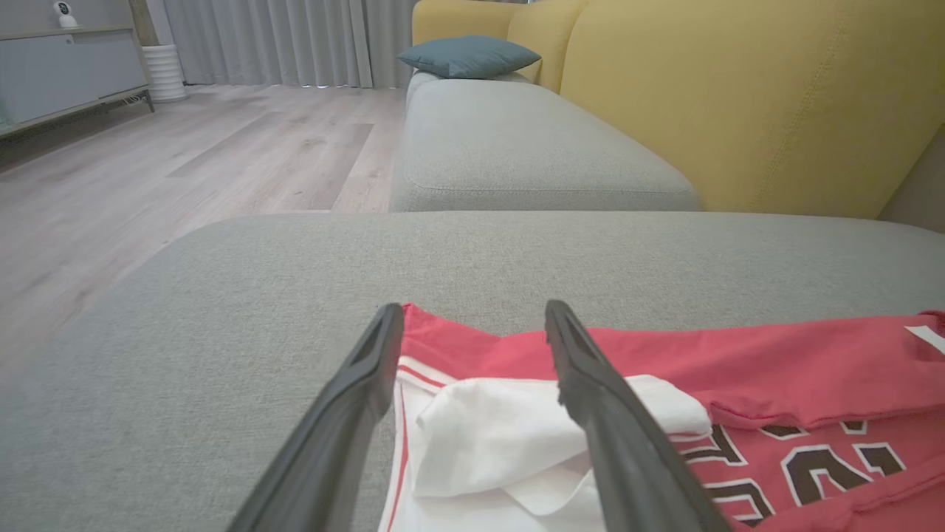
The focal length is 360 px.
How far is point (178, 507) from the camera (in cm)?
15.9
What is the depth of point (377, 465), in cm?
17.8
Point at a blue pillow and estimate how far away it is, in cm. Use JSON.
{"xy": [469, 56], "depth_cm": 146.1}
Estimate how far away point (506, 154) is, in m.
0.645
